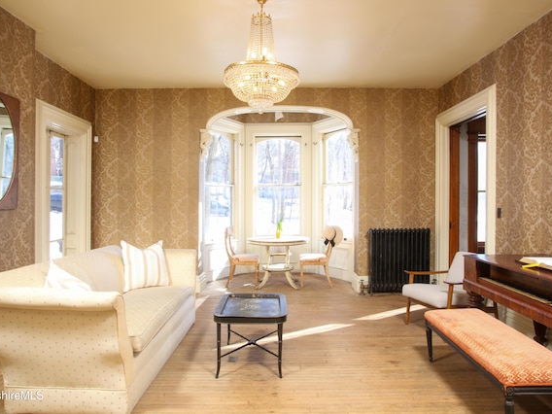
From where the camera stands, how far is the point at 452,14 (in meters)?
3.13

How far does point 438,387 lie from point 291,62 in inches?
142

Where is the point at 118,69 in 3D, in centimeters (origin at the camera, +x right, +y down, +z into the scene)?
(-196, -171, 446)

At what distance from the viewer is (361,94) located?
516cm

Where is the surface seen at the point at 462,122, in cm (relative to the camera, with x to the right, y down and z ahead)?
(252, -114, 479)

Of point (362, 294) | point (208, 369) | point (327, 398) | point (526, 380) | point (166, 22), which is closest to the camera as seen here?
point (526, 380)

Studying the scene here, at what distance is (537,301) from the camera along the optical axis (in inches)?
81.9

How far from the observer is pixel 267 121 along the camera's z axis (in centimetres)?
648

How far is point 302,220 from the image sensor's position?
21.4 ft

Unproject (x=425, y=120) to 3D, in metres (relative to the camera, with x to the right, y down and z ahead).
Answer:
(2.16, -1.25, 5.12)

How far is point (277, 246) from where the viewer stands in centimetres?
581

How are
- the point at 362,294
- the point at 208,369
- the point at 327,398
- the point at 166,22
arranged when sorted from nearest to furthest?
the point at 327,398
the point at 208,369
the point at 166,22
the point at 362,294

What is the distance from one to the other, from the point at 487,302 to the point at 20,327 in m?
4.15

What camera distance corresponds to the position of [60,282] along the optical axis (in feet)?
7.30

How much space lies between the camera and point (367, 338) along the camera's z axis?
3.35m

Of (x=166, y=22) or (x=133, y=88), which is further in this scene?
(x=133, y=88)

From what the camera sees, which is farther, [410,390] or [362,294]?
[362,294]

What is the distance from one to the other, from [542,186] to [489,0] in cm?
164

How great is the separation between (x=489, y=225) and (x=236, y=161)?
13.4 feet

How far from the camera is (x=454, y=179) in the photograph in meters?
4.96

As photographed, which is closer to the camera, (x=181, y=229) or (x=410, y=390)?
(x=410, y=390)

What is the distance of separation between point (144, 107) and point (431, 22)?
3841 mm

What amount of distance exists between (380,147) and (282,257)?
8.71ft
